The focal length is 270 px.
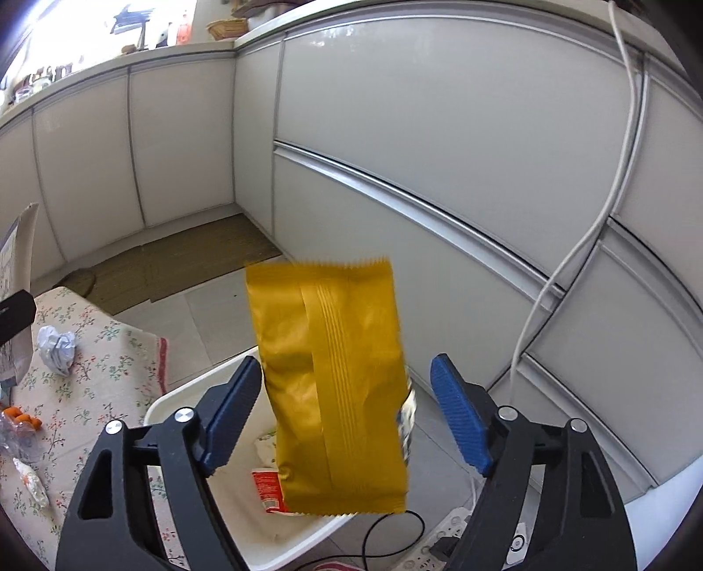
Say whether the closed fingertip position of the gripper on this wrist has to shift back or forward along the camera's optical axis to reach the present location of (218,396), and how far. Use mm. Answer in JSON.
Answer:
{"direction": "back", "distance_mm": 49}

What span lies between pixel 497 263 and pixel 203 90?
1030 mm

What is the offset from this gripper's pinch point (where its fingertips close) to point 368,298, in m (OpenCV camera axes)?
(0.010, -0.033, 0.003)

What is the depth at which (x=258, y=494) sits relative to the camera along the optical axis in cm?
34.4

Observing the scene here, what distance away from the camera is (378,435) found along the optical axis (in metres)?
0.102

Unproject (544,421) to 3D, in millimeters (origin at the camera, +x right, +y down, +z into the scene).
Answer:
(310, 206, 302)

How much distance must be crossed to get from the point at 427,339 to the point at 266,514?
0.424 m

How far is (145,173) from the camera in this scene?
706mm

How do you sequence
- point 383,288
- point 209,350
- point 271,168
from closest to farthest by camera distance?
point 383,288, point 209,350, point 271,168

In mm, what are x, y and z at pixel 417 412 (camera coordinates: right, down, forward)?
(157, 269, 543)

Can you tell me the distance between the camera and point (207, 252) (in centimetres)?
88.6

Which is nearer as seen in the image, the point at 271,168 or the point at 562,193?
the point at 562,193

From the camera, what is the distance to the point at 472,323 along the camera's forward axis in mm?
372

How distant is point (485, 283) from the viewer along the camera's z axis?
13.11 inches

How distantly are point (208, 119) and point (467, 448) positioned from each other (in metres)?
1.097

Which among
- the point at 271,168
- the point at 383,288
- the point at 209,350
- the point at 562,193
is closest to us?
the point at 383,288

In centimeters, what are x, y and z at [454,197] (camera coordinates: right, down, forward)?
(14.3, -12.3, 32.7)

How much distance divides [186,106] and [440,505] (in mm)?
1323

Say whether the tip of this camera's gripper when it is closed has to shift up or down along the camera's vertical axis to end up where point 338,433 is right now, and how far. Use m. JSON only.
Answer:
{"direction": "down", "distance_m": 0.021}

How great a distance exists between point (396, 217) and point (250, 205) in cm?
68.7

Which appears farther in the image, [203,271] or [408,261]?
[203,271]

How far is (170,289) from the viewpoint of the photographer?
2.378ft

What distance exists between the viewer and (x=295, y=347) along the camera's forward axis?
11.2cm

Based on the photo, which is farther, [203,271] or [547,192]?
[203,271]

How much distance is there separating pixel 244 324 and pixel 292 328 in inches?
24.16

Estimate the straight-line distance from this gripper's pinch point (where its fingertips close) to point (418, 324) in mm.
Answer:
361

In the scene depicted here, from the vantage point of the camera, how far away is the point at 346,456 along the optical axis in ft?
0.316
